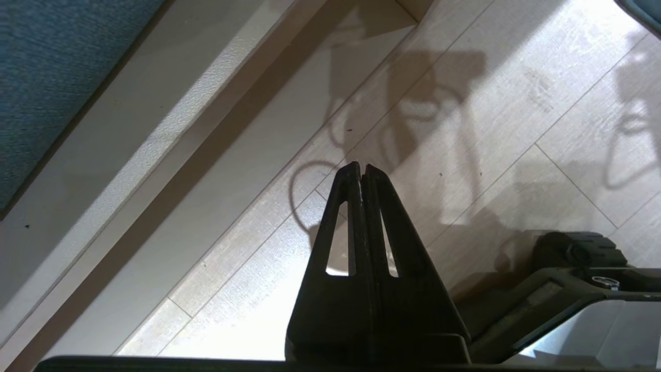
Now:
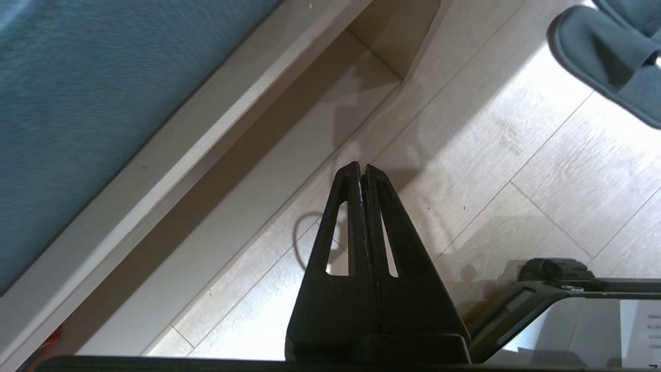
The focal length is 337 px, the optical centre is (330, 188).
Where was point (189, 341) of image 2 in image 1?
[186, 311]
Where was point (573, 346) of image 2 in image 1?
[603, 350]
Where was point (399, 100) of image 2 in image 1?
[412, 46]
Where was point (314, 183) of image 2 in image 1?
[314, 145]
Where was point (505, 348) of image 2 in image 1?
[523, 353]
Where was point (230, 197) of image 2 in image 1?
[216, 166]
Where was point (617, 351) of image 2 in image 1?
[653, 356]
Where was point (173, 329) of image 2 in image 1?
[169, 300]
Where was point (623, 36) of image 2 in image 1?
out of view
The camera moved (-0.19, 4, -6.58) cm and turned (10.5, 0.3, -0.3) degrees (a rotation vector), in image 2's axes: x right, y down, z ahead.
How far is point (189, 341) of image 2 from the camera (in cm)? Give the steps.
In image 1: (186, 311)
Lens distortion: small
Without the rotation = (186, 311) rotated by (-10.5, -0.3, 0.3) degrees = (170, 386)
Shift in y = 386 − 341 = 45 px
Pixels from centre = 386 − 188 = 198 px
Depth = (focal length × move down − pixels from centre × move ahead) ÷ shift = (337 × 4 − 198 × (-6.58)) ÷ 45 = (1348 − (-1302.84)) ÷ 45 = 2650.84 ÷ 45 = 58.9 cm
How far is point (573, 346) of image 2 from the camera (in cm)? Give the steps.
In image 1: (603, 350)
Lens distortion: small
Without the rotation = (603, 350) rotated by (-10.5, -0.3, 0.3) degrees = (631, 435)
Shift in y = 435 − 346 = 89 px
Pixels from centre = 435 − 188 = 247 px
Depth = (focal length × move down − pixels from centre × move ahead) ÷ shift = (337 × 4 − 247 × (-6.58)) ÷ 89 = (1348 − (-1625.26)) ÷ 89 = 2973.26 ÷ 89 = 33.4 cm
